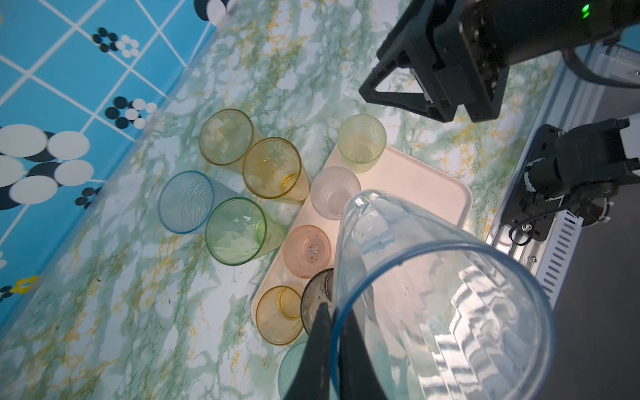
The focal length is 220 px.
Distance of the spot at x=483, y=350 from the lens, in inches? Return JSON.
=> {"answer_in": 4.2}
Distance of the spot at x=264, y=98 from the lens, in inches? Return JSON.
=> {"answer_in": 19.5}
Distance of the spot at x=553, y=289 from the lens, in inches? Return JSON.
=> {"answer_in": 14.5}
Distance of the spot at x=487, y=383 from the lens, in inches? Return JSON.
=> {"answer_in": 4.0}
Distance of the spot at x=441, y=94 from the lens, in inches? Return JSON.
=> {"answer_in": 5.7}
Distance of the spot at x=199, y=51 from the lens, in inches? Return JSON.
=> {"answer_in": 22.0}
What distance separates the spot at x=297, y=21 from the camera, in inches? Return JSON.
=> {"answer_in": 20.9}
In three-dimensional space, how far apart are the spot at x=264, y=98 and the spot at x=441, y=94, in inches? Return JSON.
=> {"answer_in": 17.1}
